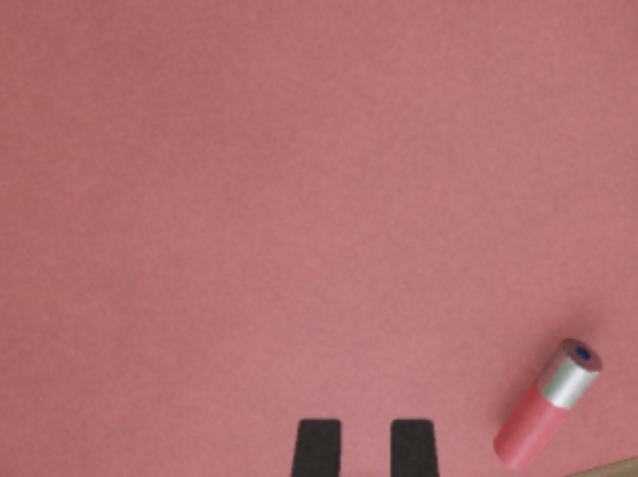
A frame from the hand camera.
1. I need to know: is the battery near 547,402 over 9.4 centimeters from the camera? Reply YES or NO.
YES.
2. Give me the depth of the point at 539,26. Measure in centimeters. Just the number.
15.9
3. Need depth of the point at 383,129 from the camera. Measure in centimeters. Just the number.
18.3
4. Determine whether the point at 32,400 is positioned at a distance of less than 14 centimeters from the camera. Reply YES or NO.
NO.
5. Which is nearest the camera out of the point at 585,416 and the point at 405,36?
point at 405,36
